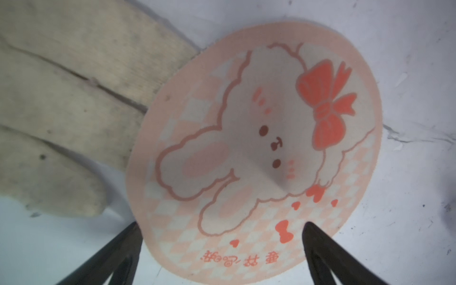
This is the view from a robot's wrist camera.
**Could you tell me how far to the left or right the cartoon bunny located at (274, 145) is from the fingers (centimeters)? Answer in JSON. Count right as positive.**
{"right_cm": 2.9}

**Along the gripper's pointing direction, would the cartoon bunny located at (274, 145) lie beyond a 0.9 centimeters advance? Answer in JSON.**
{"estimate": true}

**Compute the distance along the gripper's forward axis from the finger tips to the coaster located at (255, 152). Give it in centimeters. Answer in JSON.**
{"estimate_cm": 1.8}

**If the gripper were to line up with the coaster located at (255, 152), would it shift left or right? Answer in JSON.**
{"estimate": "right"}

